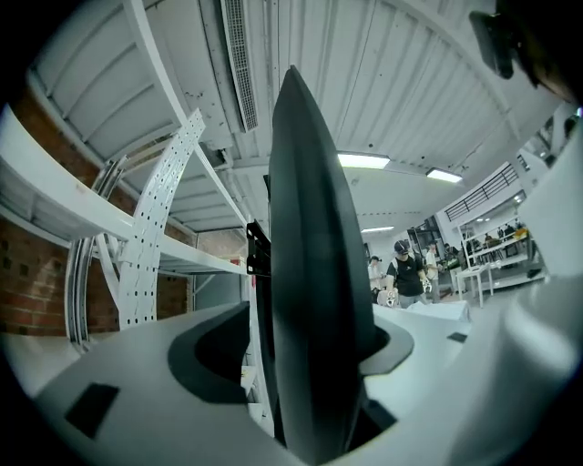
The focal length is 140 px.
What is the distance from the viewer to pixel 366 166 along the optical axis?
1.408 m

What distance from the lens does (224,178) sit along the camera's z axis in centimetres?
149.9

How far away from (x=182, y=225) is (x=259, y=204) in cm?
173.6

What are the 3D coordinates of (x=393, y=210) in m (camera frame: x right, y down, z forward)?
(2.913, -0.639, 3.393)

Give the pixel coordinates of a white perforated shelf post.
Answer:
(156,224)

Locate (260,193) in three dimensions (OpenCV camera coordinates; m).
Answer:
(-0.554, -0.706, 2.363)

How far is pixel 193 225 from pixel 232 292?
28.29 inches

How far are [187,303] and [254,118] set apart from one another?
182.9cm

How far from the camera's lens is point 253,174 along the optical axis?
1.918 meters

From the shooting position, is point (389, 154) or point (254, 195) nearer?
point (389, 154)

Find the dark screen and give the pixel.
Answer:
(313,255)

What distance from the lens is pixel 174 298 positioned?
0.894 metres

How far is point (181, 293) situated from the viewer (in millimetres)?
1000

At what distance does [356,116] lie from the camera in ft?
3.810

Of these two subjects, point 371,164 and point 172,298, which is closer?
point 172,298

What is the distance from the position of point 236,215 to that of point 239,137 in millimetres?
1054

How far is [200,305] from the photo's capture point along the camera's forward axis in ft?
3.580

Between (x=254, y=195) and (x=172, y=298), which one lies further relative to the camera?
(x=254, y=195)

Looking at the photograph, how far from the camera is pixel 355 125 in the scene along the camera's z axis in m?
1.269
